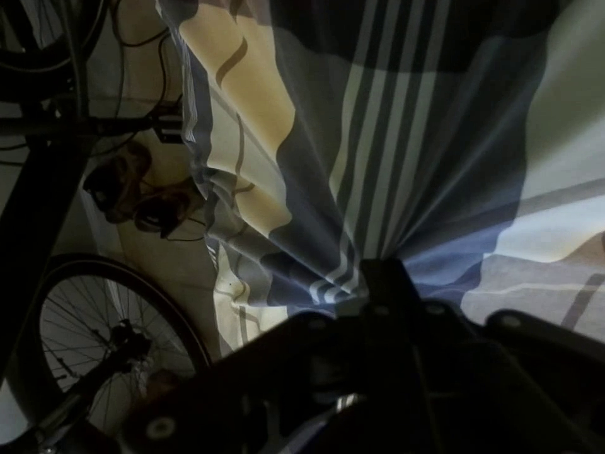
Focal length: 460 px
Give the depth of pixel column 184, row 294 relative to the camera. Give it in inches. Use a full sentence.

From where the picture was taken, pixel column 184, row 294 is about 53.7 in away.

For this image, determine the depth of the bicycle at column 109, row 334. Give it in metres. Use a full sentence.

From the viewpoint of this photo, the bicycle at column 109, row 334 is 1.225 m away.

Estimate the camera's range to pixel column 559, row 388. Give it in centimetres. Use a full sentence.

The estimated depth of pixel column 559, row 388 from the camera is 10.5 cm.

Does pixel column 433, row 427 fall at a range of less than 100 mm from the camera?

yes

